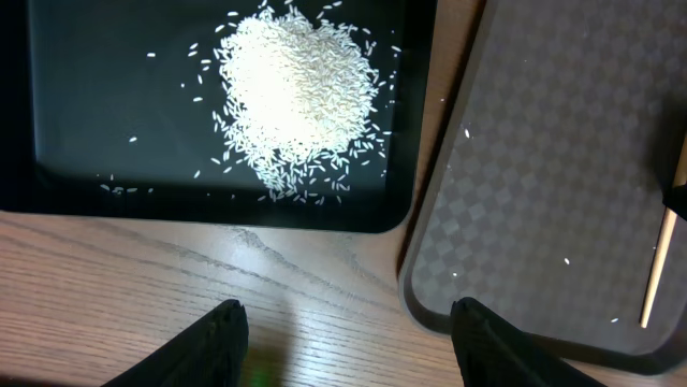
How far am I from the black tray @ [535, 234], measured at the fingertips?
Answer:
258 millimetres
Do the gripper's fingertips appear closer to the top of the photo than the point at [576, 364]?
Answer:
yes
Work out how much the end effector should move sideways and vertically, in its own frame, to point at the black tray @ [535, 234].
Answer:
right: 162 millimetres / down: 89 millimetres
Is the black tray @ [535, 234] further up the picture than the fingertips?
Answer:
yes
